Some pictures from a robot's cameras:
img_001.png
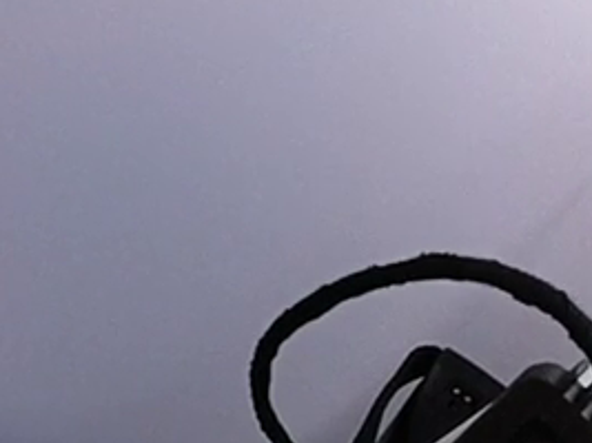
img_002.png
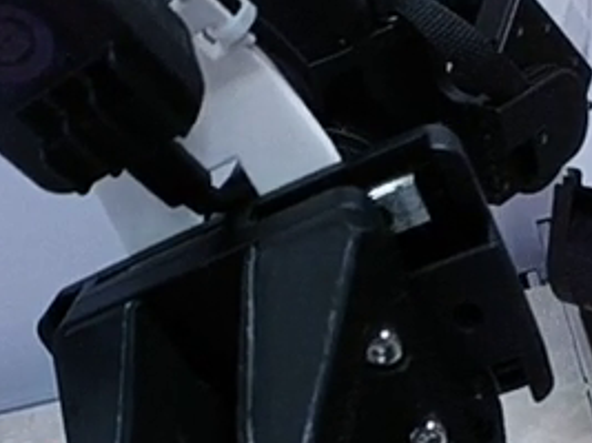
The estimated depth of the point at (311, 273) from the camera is 0.124 m.
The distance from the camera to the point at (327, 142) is 0.159 m.
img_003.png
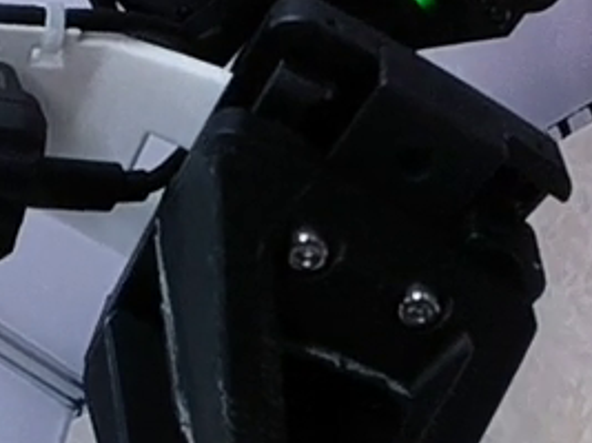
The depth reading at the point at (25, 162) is 0.127 m.
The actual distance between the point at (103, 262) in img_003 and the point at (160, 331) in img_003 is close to 0.673 m.
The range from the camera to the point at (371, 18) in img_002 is 0.219 m.
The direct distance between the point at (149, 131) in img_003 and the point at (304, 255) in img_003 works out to 0.051 m.
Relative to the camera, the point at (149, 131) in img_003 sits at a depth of 0.154 m.
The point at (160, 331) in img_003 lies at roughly 0.144 m from the camera.
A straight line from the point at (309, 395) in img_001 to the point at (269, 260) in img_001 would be 0.113 m long.
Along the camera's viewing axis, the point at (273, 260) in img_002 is 0.129 m out.
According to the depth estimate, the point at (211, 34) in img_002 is 0.143 m from the camera.
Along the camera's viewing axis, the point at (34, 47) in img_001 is 0.596 m out.
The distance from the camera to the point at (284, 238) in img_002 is 0.133 m.
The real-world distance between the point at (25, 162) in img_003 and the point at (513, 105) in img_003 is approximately 0.560 m.
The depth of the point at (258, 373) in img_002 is 0.114 m.
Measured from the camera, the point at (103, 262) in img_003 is 0.794 m away.
